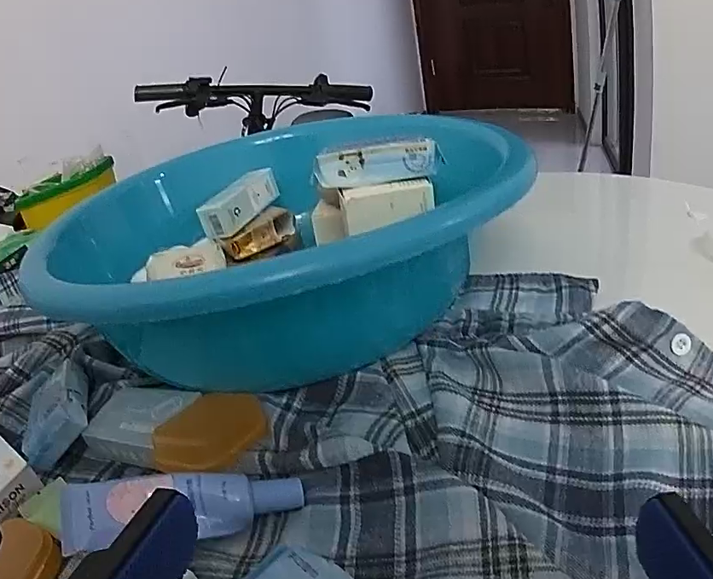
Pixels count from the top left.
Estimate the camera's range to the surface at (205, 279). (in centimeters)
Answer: It's roughly 20.2 cm from the lens.
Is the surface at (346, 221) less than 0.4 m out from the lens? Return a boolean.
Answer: True
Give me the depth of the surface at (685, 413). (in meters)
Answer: Roughly 0.214 m.
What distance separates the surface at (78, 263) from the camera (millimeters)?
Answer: That's 343 mm.
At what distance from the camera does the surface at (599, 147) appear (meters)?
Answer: The depth is 3.017 m.
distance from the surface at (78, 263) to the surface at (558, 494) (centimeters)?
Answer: I get 34.0 cm.
